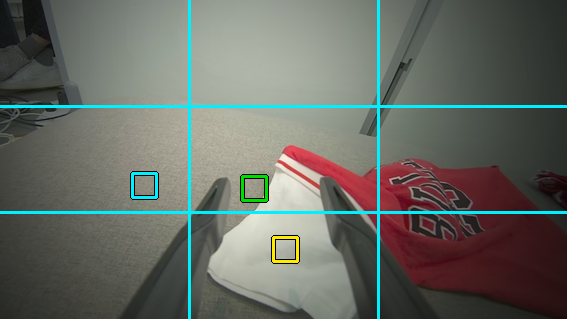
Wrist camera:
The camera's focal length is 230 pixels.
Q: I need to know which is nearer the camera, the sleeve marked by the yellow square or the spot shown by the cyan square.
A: sleeve marked by the yellow square
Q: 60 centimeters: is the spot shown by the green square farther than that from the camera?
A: no
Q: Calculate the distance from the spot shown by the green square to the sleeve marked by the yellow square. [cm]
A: 8
